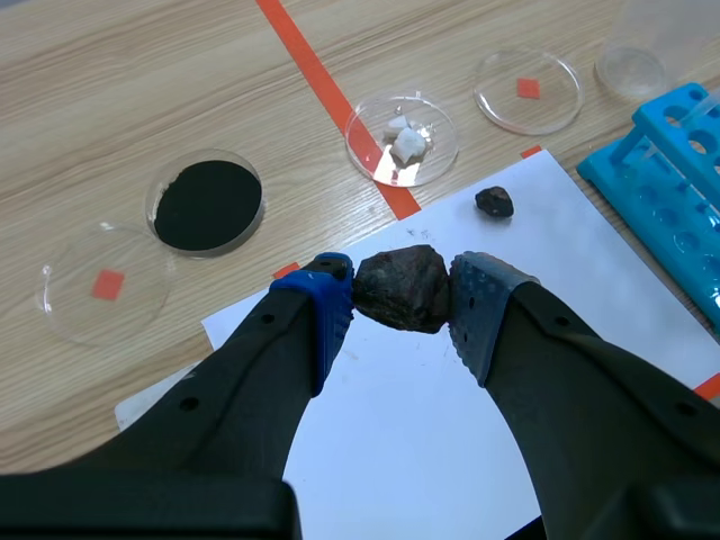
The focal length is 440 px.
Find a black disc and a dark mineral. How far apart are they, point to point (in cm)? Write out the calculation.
Black disc: pixel (210, 205), depth ≈ 33.4 cm
Dark mineral: pixel (401, 286), depth ≈ 13.4 cm
Difference in the image plane ≈ 13.9 cm
Depth difference = 33.4 - 13.4 = 20.0 cm
Distance = √(difference in the image plane² + depth difference²) = √(13.9² + 20.0²) = 24.4 cm
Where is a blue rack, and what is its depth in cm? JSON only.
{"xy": [658, 174], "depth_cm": 32.1}
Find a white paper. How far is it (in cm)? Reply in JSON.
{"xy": [406, 452], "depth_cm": 27.2}
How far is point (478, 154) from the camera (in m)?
0.357
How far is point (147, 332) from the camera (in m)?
0.303
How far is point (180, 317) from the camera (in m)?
0.307
